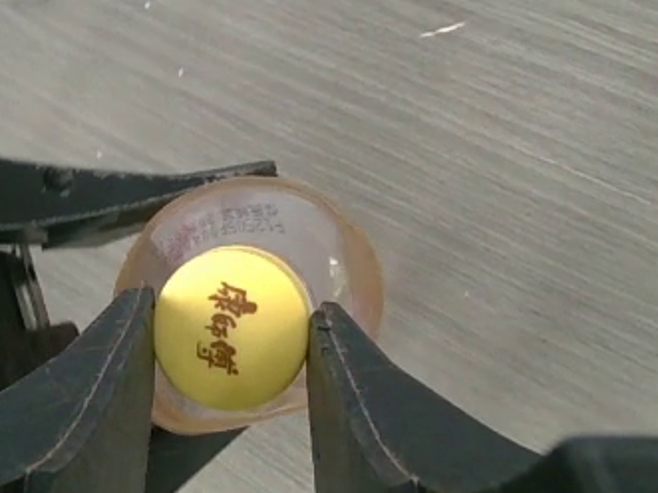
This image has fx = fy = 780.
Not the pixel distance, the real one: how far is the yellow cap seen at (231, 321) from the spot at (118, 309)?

2.1 cm

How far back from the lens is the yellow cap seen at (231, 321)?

14.2 cm

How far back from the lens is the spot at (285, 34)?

45.9 cm

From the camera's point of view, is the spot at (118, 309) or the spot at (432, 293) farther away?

the spot at (432, 293)

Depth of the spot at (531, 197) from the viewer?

40.8 cm

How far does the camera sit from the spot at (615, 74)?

40.7 cm

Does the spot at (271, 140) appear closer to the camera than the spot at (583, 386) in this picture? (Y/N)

N

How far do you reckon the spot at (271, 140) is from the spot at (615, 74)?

18.5 cm

